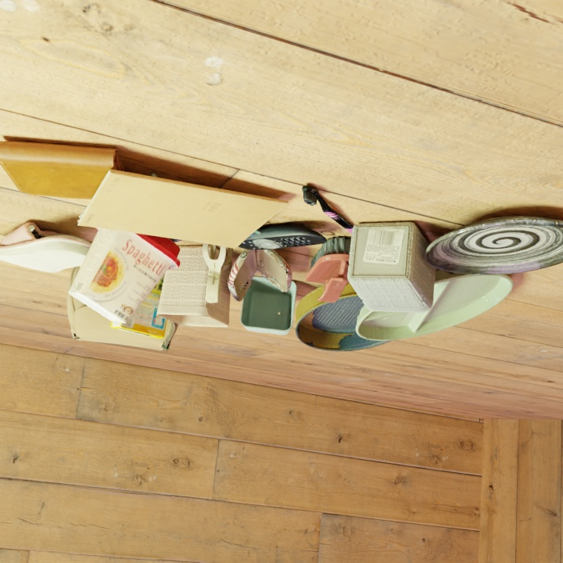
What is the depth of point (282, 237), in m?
0.935
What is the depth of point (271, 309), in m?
1.225
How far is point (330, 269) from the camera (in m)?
0.973
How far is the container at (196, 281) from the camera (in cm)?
110.5
